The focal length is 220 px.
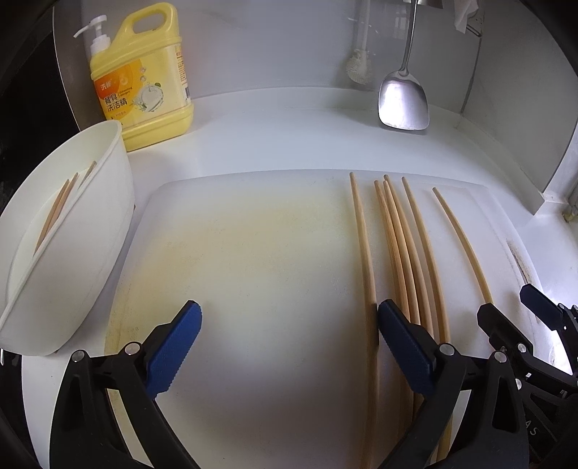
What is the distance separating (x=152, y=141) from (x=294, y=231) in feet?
0.908

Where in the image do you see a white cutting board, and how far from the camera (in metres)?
(253, 260), 0.137 metres

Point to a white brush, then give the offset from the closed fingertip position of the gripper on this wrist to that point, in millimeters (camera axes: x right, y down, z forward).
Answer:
(359,61), offset (113, -322, 124)

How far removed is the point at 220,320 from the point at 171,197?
12.3 centimetres

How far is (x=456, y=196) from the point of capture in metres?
0.181

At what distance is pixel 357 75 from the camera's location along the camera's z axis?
27.4 centimetres

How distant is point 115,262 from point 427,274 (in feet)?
0.783

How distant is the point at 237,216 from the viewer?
15.9 centimetres

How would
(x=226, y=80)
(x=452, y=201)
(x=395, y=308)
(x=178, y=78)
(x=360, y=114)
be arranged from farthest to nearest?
(x=360, y=114) → (x=226, y=80) → (x=178, y=78) → (x=452, y=201) → (x=395, y=308)

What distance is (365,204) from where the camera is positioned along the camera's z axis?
6.53 inches

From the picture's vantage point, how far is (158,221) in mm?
159

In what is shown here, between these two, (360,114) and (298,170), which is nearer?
(298,170)

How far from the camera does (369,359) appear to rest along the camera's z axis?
100mm

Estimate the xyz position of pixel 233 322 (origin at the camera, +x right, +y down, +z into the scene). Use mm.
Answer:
(-31, 45, 113)

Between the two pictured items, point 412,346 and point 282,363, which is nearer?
point 412,346

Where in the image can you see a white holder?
(69, 231)

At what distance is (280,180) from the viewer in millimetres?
183

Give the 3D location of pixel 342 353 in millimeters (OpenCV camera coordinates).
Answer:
(28, 58, 103)

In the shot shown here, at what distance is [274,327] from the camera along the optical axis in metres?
0.112

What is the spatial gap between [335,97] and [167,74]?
0.267 metres

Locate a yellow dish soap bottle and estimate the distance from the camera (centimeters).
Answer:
(145, 79), 18.2 centimeters
